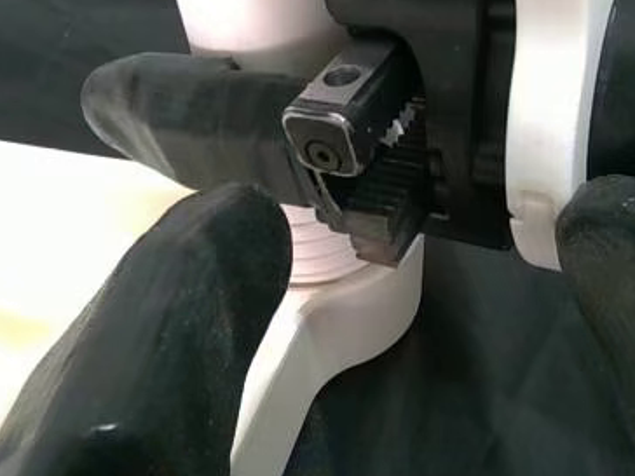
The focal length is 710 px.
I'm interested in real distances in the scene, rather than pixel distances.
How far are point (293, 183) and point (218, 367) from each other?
0.049 m

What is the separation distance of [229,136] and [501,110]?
4.8 cm

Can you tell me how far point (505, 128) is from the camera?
0.100m

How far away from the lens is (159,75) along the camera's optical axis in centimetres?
13.3

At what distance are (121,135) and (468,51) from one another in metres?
0.078

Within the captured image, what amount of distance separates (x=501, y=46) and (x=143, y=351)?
65mm

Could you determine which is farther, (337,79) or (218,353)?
(337,79)

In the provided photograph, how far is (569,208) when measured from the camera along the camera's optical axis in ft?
0.294

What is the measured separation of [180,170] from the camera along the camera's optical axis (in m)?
0.137

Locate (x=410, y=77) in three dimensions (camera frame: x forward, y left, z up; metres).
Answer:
(0.109, -0.015, 0.026)

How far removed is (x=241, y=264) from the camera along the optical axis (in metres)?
0.086

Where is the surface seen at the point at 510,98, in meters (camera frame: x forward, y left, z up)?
(0.094, -0.027, 0.019)

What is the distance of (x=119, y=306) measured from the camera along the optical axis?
0.223 ft

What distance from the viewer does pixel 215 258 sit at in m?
0.078

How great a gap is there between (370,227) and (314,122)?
0.065 feet

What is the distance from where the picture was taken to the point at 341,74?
0.106 metres

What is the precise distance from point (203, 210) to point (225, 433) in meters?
0.029

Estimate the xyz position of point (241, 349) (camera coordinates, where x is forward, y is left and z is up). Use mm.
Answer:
(86, 9, -13)

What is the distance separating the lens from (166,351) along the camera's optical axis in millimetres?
64

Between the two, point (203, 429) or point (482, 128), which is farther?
point (482, 128)
